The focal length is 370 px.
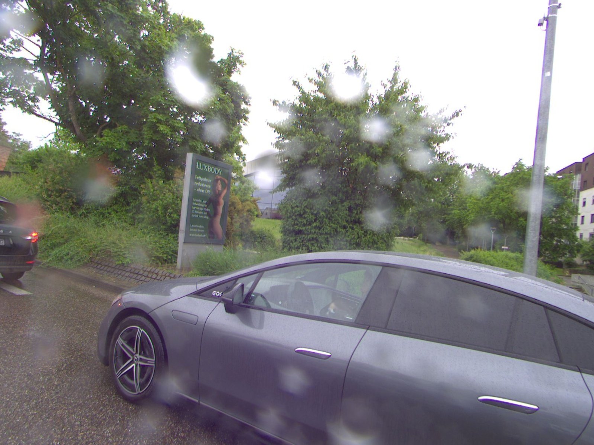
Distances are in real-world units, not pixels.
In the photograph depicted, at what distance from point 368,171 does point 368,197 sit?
0.64 m

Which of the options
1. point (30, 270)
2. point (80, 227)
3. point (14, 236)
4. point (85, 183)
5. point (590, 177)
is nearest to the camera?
point (14, 236)

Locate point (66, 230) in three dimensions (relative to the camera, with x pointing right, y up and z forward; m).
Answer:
(-6.13, -0.20, 9.48)

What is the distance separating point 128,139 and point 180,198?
8.34 feet

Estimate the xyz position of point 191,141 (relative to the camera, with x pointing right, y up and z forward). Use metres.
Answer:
(-3.12, 2.29, 10.73)

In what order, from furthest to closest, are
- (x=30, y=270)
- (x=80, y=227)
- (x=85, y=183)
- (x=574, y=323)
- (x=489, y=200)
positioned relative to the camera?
(x=489, y=200), (x=85, y=183), (x=80, y=227), (x=30, y=270), (x=574, y=323)

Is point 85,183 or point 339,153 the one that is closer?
point 339,153

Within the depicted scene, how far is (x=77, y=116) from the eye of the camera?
11.7m

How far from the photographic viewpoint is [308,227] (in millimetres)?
7493

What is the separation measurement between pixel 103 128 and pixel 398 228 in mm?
9886

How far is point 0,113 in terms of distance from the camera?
13.8 m

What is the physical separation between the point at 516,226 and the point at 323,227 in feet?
126

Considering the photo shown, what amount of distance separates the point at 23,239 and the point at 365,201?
6175 millimetres

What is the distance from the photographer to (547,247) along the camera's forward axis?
1531 inches

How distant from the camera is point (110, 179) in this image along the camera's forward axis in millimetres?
10482

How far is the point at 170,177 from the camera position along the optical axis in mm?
11368

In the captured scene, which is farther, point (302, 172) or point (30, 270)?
point (302, 172)

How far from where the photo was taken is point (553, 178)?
1553 inches

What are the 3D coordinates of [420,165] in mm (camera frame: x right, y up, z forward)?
(2569, 1132, 7783)

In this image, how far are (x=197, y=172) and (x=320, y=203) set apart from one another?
2919 mm

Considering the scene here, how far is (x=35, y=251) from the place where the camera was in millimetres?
5891

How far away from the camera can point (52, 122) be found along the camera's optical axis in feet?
42.8

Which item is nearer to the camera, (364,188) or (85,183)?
(364,188)
